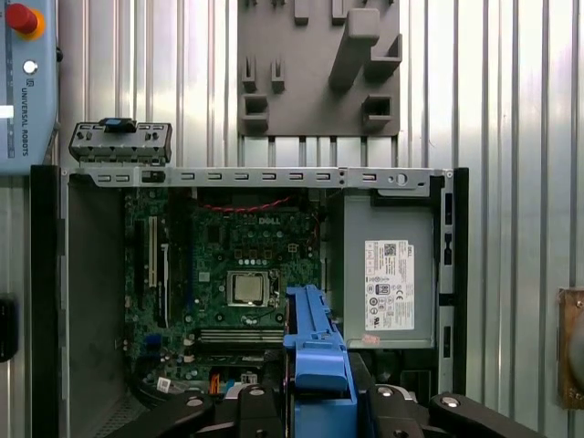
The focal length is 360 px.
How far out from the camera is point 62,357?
11.72 inches

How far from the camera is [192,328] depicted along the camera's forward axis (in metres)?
0.447

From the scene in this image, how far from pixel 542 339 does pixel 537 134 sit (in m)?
0.272

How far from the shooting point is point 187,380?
43.9 cm

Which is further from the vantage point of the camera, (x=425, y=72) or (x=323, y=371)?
(x=425, y=72)

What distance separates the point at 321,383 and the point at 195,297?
35.3cm

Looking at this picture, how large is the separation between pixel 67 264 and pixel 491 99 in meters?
0.519

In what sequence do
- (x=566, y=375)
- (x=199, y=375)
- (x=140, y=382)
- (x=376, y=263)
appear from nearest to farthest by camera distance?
(x=376, y=263) → (x=140, y=382) → (x=199, y=375) → (x=566, y=375)

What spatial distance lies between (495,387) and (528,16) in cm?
49.2

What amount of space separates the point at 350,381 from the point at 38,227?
0.935 feet

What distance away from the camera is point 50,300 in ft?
0.959

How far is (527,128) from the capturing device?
1.545 feet

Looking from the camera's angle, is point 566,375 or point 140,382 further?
point 566,375

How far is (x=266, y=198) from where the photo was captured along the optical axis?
0.311 metres

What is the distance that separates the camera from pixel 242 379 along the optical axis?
0.427 m

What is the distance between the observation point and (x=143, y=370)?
43.3cm

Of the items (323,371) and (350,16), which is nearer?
(323,371)

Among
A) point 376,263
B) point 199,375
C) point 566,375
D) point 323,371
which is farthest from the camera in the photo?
point 566,375

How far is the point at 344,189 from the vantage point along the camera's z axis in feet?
1.012

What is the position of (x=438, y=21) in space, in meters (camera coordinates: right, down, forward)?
(0.191, -0.265, 0.468)

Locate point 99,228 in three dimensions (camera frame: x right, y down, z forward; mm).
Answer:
(-201, 5, 373)

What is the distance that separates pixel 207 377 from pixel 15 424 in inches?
10.52

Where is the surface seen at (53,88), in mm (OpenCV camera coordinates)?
(-281, -159, 420)
